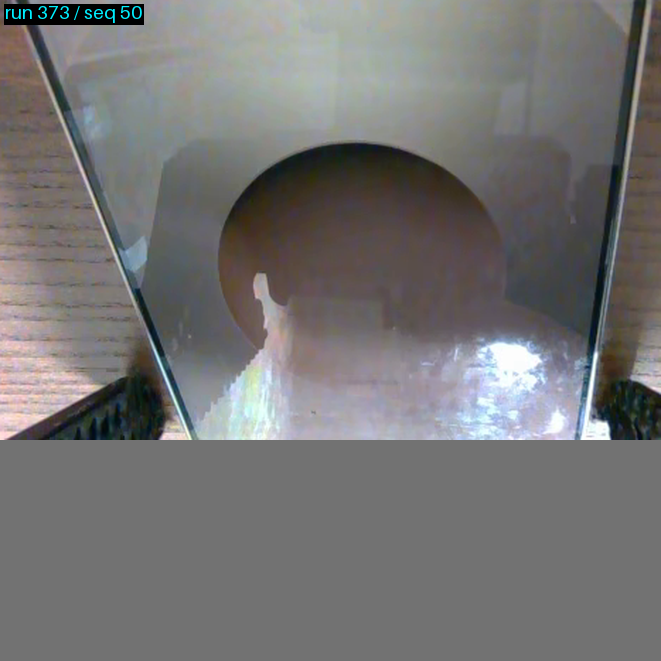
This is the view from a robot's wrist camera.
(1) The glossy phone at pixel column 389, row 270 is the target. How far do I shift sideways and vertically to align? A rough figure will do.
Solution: 0 cm right / 3 cm up
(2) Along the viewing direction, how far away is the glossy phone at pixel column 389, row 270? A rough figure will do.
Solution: 8 cm
